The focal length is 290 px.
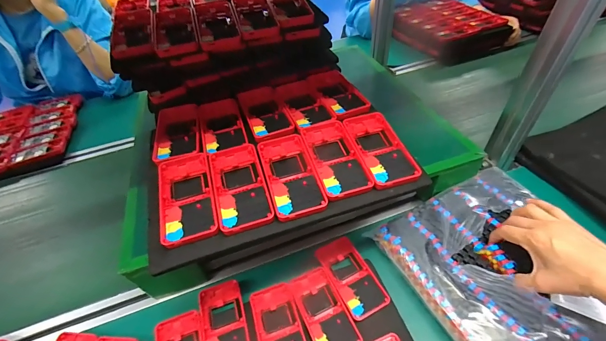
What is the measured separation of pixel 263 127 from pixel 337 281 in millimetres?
264

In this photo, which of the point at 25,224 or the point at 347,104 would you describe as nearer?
the point at 347,104

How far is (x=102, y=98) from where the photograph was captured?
3.487 feet

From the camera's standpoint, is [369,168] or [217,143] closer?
[369,168]

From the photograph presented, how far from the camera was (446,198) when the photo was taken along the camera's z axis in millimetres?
512

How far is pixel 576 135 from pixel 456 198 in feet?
1.129

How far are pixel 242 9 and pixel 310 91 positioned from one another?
0.188m

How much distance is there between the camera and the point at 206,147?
0.420 meters

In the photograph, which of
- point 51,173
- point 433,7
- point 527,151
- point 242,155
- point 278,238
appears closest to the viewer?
point 242,155

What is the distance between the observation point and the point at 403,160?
384 millimetres

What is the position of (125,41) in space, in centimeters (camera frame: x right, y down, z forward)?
(-28.2, -20.5, 46.7)

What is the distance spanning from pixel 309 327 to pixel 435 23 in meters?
1.079

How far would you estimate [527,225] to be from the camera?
398 mm

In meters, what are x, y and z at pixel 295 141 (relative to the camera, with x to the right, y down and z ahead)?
(-0.011, -0.040, 0.406)

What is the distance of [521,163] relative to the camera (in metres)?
0.612

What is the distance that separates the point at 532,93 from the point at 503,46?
28.55 inches

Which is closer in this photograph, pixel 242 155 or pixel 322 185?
pixel 322 185

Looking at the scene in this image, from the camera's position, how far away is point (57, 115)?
3.068ft

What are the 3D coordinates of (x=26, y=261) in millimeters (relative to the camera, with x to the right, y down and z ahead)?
(-556, 182, 588)

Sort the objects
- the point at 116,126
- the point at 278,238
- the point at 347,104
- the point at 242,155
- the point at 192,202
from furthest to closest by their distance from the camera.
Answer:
the point at 116,126, the point at 278,238, the point at 347,104, the point at 242,155, the point at 192,202

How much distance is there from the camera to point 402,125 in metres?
0.592

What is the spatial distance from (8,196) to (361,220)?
2.672 ft

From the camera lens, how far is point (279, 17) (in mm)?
487
